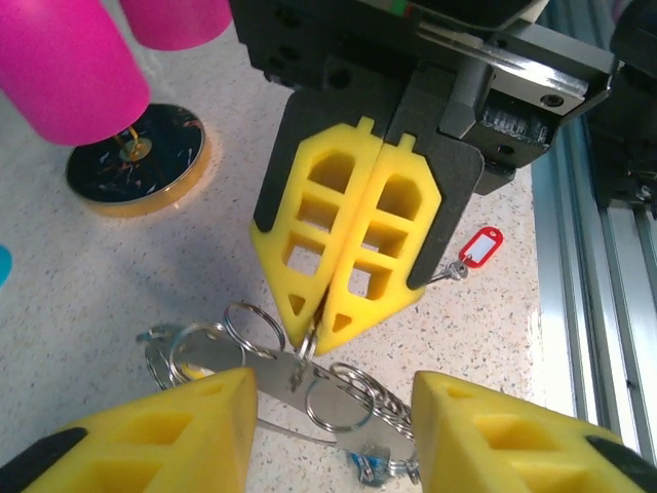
**Question:** Distance, please: fingertips to the black gold-rimmed disc located at (119, 187). Roughly is fine. Spell it out.
**Answer:** Fifteen inches

